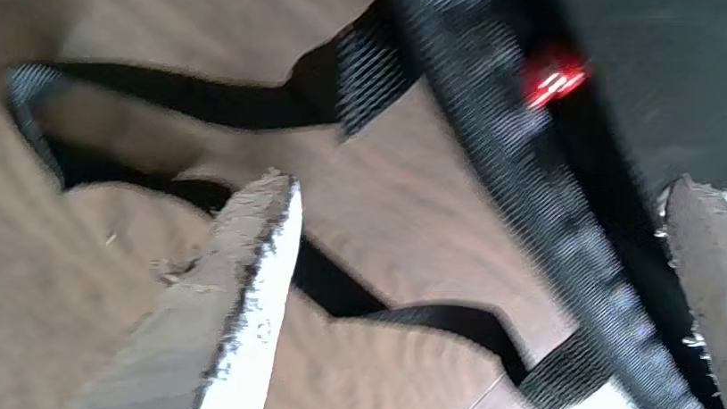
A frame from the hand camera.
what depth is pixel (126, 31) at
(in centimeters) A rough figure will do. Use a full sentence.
Along the camera's viewing axis, pixel (126, 31) is 26 cm out.
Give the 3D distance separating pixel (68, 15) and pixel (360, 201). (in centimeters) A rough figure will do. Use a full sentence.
In the real scene, pixel (68, 15) and pixel (360, 201) are separated by 15 cm, point to point.
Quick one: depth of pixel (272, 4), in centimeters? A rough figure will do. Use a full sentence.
Relative to the camera, pixel (272, 4) sits at a depth of 27 cm.
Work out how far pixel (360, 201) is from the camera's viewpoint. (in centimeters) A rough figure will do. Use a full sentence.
Relative to the camera, pixel (360, 201) sits at a depth of 30 cm.
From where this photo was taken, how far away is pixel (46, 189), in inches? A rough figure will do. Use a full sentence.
Relative to the camera, pixel (46, 189) sits at a depth of 11 in.
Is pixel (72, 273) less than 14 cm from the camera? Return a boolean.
False
